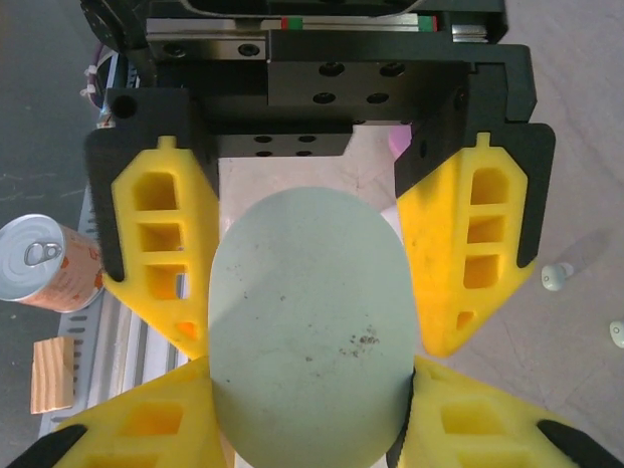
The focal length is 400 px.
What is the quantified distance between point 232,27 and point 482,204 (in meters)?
0.08

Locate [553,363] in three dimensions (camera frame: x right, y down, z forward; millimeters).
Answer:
(186, 99, 305)

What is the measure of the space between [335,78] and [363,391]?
0.08 meters

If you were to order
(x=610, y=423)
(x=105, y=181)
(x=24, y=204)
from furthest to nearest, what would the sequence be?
(x=24, y=204)
(x=610, y=423)
(x=105, y=181)

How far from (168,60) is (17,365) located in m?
0.38

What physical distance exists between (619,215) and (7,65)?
2.288 feet

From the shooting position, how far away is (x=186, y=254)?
0.10 m

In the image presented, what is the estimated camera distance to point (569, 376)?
0.30 meters

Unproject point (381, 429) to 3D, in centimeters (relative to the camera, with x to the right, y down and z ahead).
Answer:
(1.1, 3.1, 6.2)

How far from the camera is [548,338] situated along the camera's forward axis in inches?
12.26

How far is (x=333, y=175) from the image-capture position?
38.3 centimetres

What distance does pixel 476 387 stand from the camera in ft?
0.24

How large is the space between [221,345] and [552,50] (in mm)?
465

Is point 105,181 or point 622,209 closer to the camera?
point 105,181

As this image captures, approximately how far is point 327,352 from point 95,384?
0.35 meters

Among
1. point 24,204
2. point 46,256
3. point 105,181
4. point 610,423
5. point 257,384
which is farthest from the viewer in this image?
point 24,204

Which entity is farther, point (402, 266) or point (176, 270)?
point (176, 270)

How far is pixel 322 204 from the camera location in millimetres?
79

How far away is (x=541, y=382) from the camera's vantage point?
0.30 m

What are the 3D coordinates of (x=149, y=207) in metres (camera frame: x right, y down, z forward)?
(-0.043, -0.007, 0.104)

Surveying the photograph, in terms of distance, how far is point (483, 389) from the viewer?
7.2 centimetres

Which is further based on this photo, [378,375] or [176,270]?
[176,270]

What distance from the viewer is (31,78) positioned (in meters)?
0.48
